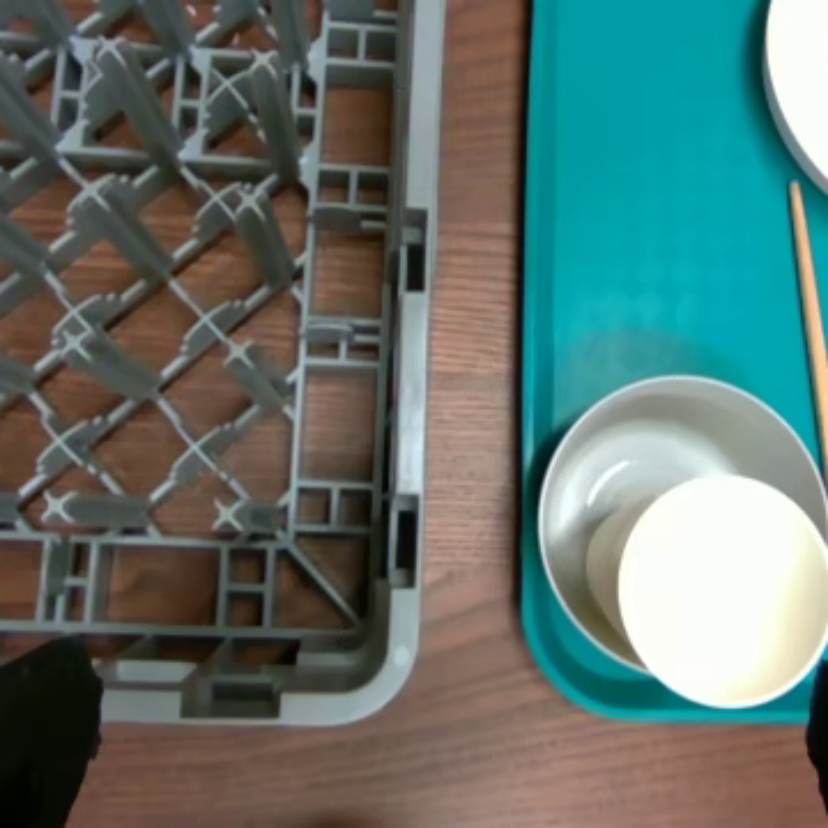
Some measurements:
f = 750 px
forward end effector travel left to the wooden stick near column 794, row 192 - 30.9 centimetres
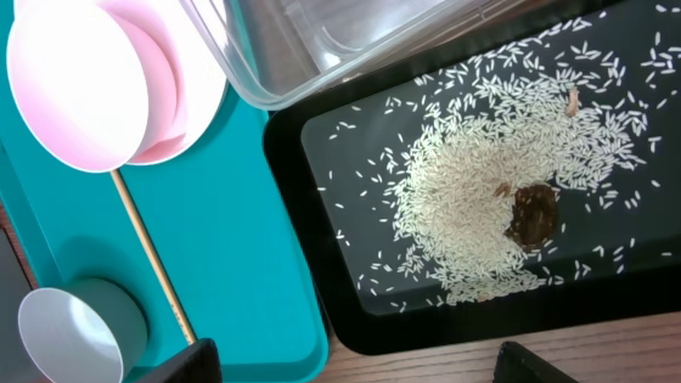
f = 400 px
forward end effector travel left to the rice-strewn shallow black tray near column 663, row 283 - 14.0 centimetres
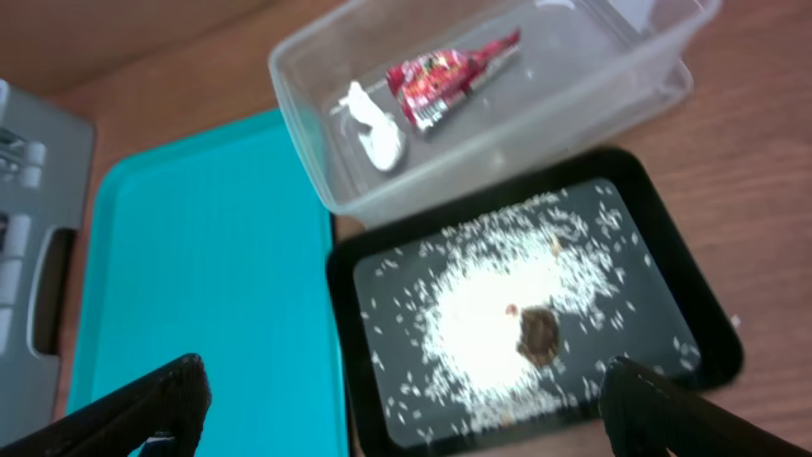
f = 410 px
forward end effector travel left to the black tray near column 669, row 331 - 17.8 centimetres
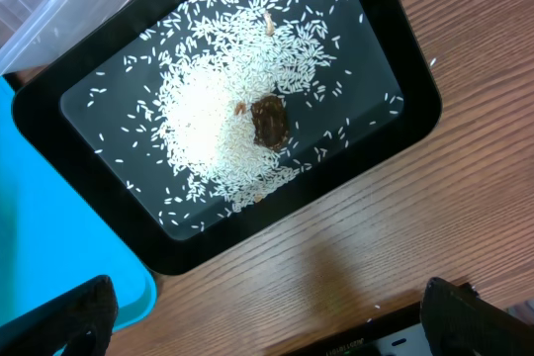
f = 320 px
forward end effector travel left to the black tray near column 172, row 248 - 17.8 centimetres
